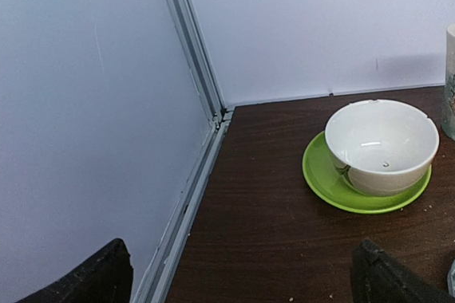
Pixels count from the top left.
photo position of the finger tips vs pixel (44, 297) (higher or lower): Higher.
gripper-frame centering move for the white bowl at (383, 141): 6.5 in to the right / 2.0 in down.
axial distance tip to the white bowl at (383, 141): 7.2 in.
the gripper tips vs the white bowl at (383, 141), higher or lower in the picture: Lower.
